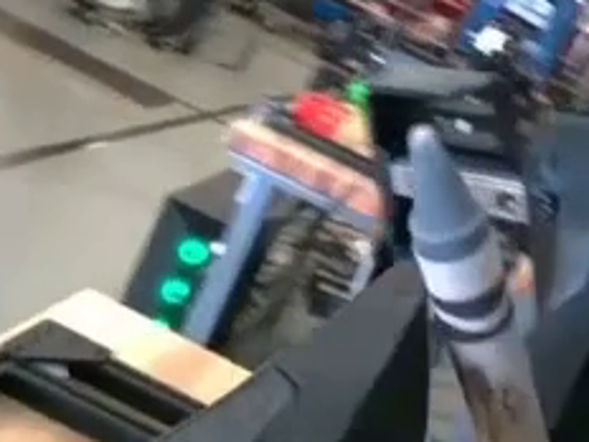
Query: How far from the camera would you say the surface at [130, 64] is?
Result: approx. 16.1 feet
Query: What depth would a depth sensor at the camera report for the surface at [31, 217]?
Result: approx. 10.0 feet
Query: Camera distance of the surface at [219, 82]?
Result: approx. 17.0 feet
Query: In terms of distance to the camera, which is greater: the surface at [542, 52] or the surface at [354, 377]?
Result: the surface at [542, 52]
